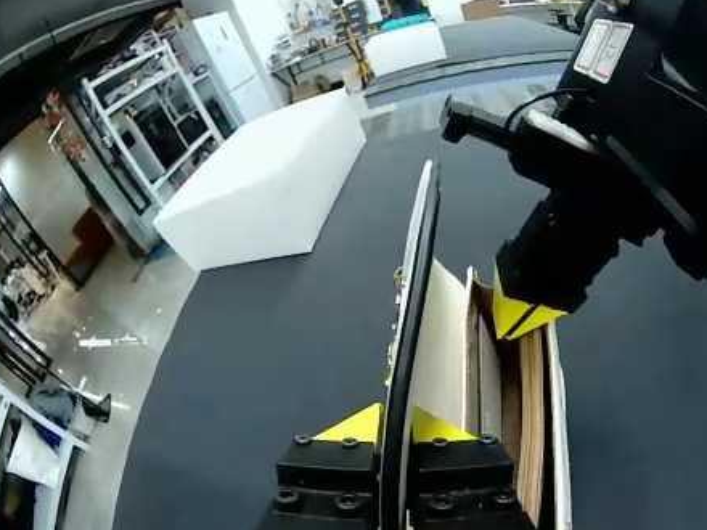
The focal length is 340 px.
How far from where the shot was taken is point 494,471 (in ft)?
0.22

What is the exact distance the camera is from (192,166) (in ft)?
11.70

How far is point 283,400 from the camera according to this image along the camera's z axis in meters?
0.36

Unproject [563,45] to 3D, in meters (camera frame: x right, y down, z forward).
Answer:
(0.842, -0.961, 1.014)

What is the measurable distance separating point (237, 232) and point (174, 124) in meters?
3.77

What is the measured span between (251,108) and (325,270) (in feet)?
15.62

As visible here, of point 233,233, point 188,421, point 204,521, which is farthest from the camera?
point 233,233

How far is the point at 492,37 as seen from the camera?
141.4 centimetres

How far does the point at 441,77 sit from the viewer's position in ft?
3.44

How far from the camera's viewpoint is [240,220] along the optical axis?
53.3 cm

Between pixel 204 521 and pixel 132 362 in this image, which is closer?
pixel 204 521

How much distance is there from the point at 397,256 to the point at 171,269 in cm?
305.4

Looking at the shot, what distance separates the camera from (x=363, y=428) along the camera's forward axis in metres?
0.10

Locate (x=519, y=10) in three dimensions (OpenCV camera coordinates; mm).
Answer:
(2118, -3589, 3284)

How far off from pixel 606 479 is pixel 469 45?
1.75 meters

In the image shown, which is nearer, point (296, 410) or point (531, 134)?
point (531, 134)

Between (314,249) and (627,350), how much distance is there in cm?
45.5

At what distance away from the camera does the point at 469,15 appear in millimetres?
3544

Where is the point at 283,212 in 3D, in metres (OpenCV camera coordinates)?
(-0.106, -0.079, 0.504)

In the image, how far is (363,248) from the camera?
49.8 cm

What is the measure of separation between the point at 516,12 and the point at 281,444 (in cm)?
523.3

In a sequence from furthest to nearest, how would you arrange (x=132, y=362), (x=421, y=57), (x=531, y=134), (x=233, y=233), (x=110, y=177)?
(x=110, y=177) → (x=132, y=362) → (x=421, y=57) → (x=233, y=233) → (x=531, y=134)

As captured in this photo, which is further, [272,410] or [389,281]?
[389,281]
